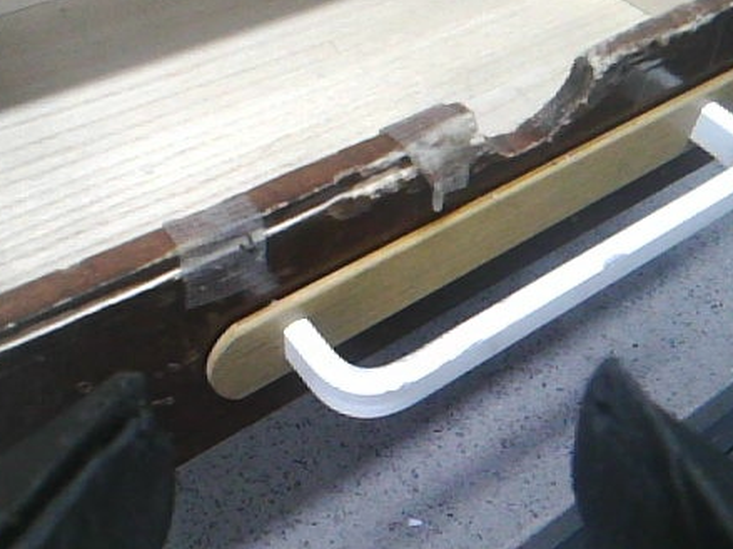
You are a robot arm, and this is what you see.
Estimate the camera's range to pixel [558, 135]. Roughly 22.1 cm from the viewpoint.
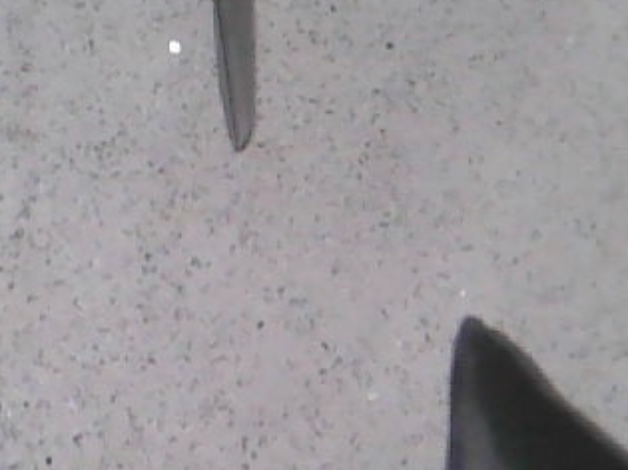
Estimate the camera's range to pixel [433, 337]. Roughly 31.6 cm from the viewpoint.
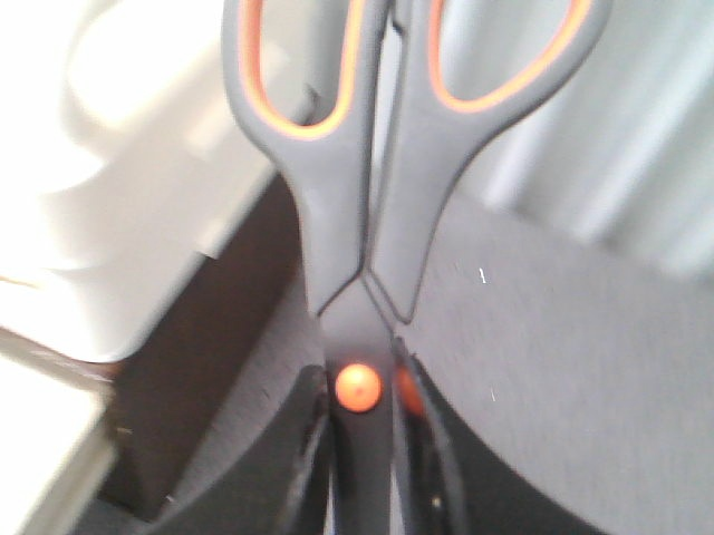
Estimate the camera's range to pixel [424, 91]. Roughly 9.7 cm from the viewpoint.
